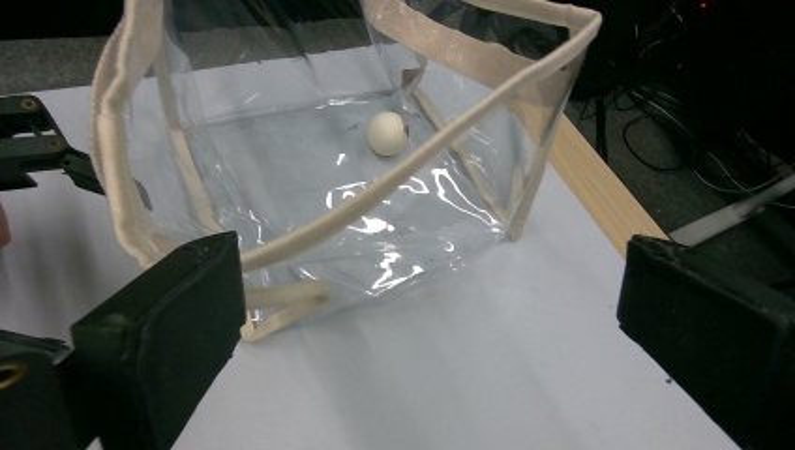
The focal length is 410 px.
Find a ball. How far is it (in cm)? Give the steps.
Position in the image: (387, 134)
Opposite edges: (387, 113), (387, 156)
Size in pixels = 156 - 113 = 43 px
Actual size ≈ 4.0 cm
Distance = focal length * actual size / size in pixels = 410 * 4.0 / 43 = 38.1 cm
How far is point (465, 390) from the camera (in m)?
0.296
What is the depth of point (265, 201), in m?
0.338
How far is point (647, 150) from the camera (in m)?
1.476
